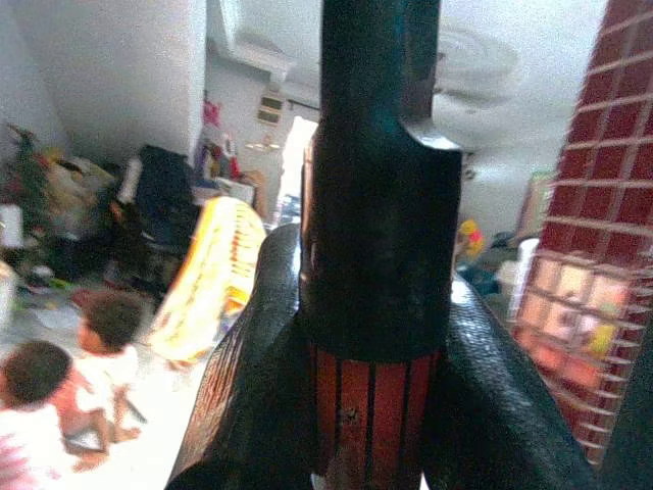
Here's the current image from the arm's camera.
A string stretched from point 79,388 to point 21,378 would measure 18.6 cm.
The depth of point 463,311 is 6.3 cm.
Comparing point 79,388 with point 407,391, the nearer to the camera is point 407,391.
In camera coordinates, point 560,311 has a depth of 45.2 cm.
